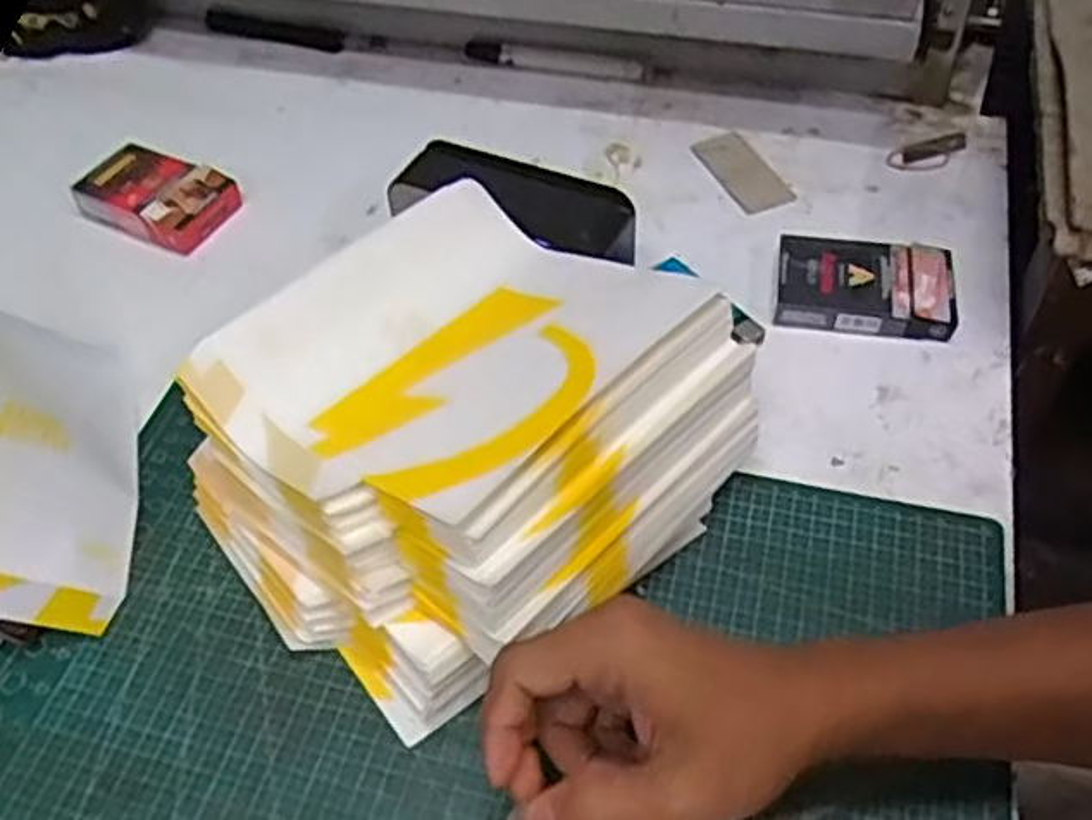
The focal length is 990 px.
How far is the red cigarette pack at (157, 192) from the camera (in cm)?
65.8
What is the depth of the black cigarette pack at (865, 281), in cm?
57.9
